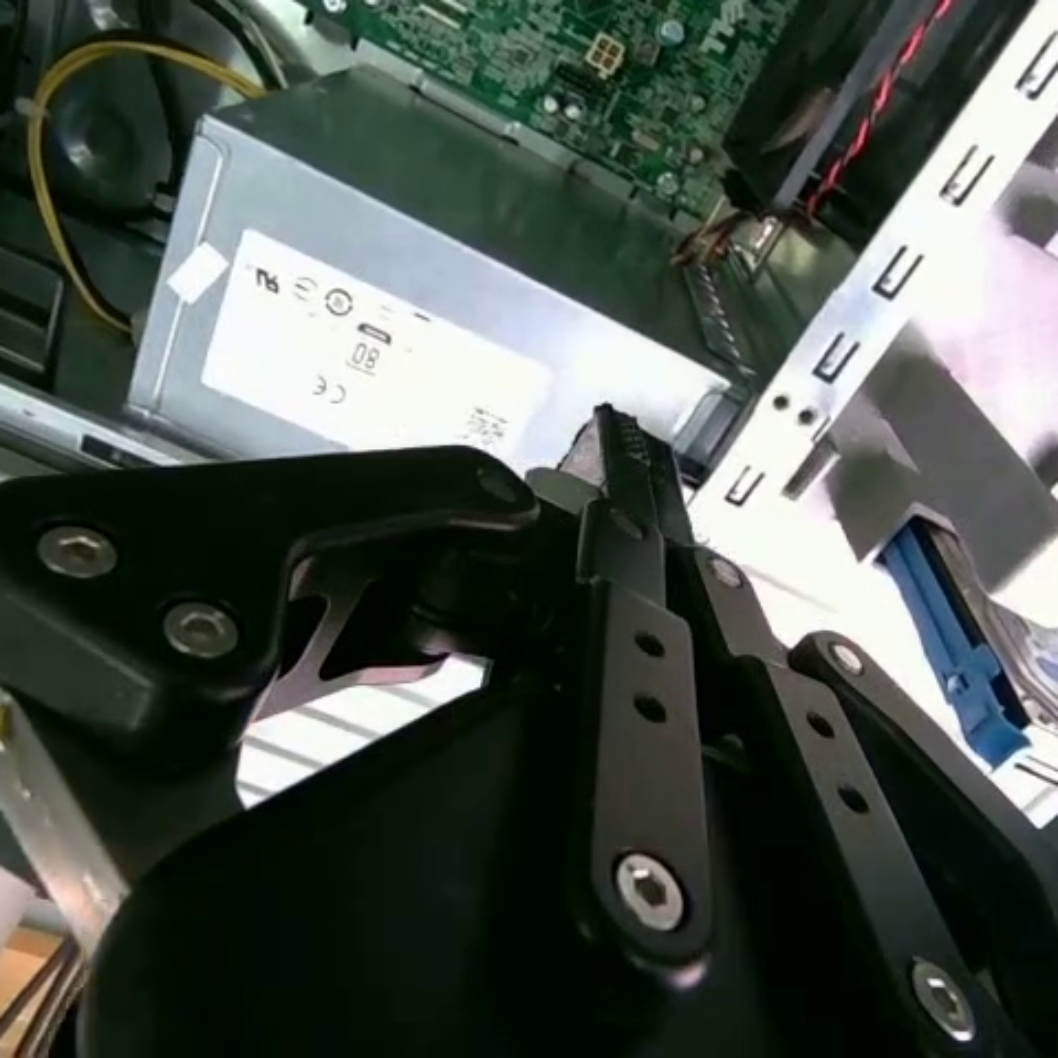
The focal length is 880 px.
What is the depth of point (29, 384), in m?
0.216
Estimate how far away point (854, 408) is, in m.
0.377
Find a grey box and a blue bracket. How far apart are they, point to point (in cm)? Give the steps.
Grey box: pixel (483, 247), depth ≈ 20.2 cm
Blue bracket: pixel (964, 662), depth ≈ 30.1 cm
Gap in the image plane ≈ 19.4 cm
Depth gap = 30.1 - 20.2 = 9.9 cm
Distance = √(gap in the image plane² + depth gap²) = √(19.4² + 9.9²) = 21.8 cm
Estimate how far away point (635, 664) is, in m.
0.093
